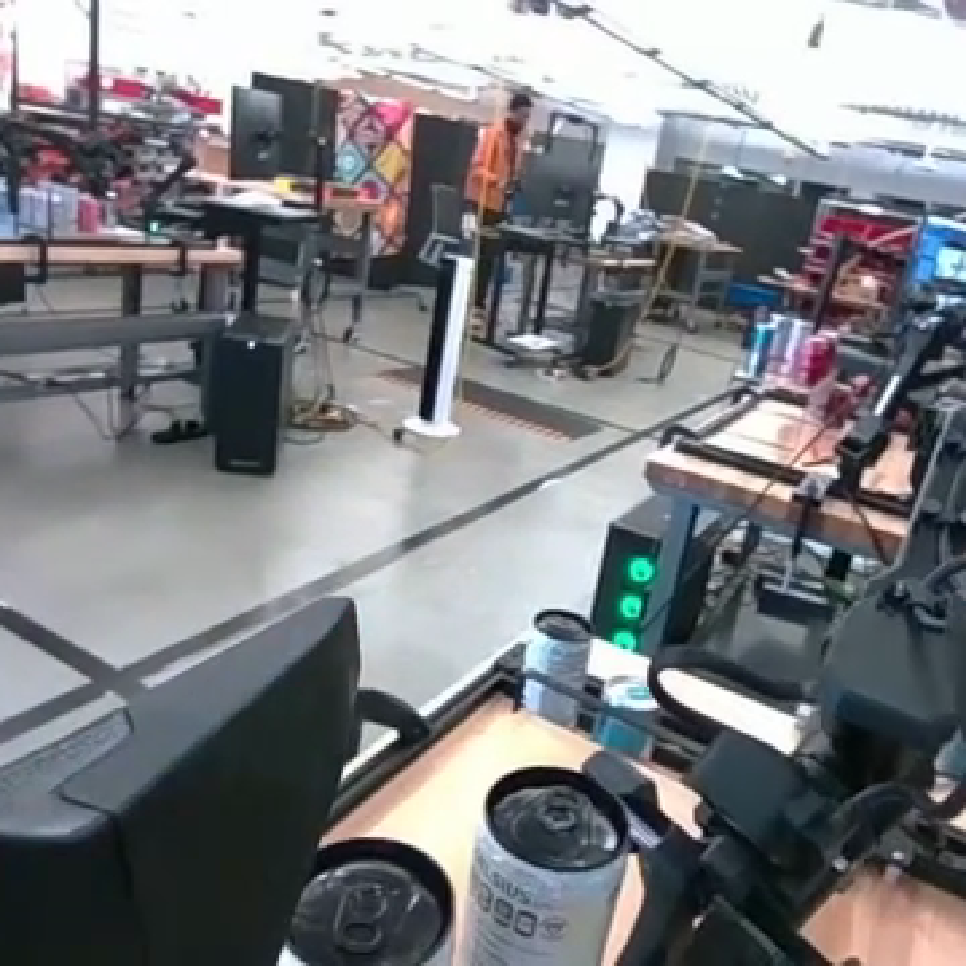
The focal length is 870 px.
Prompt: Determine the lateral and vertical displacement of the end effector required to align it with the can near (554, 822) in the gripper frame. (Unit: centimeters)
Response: You'd move 1.6 centimeters to the left and 16.4 centimeters down.

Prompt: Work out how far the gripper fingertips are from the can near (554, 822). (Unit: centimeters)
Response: Around 22.8 centimeters, I'd say.

